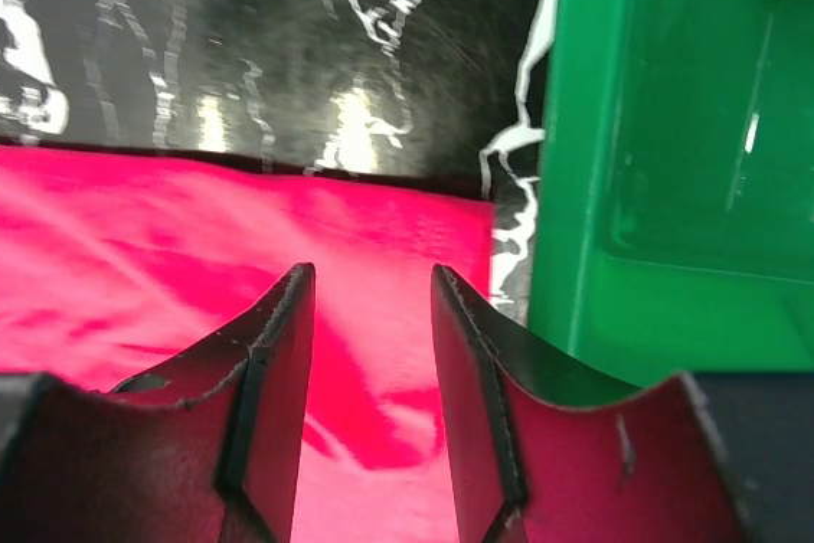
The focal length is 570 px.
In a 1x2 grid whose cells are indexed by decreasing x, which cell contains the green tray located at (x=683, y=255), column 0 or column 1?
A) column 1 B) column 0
B

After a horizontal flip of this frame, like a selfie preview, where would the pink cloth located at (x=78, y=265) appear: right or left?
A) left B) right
B

